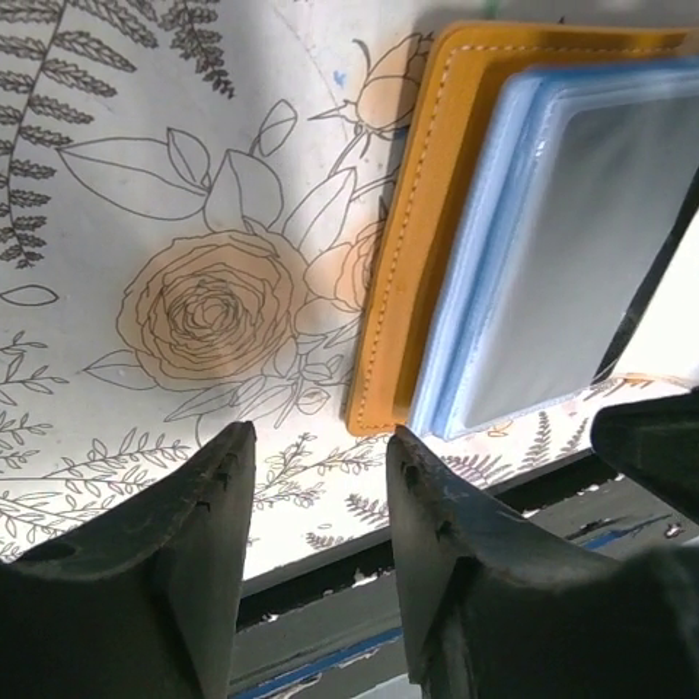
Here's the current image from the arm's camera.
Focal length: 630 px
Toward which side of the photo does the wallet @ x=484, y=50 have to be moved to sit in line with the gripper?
left
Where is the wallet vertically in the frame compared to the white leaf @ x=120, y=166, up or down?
up
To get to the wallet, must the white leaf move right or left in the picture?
right
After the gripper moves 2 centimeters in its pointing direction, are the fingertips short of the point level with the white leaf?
no
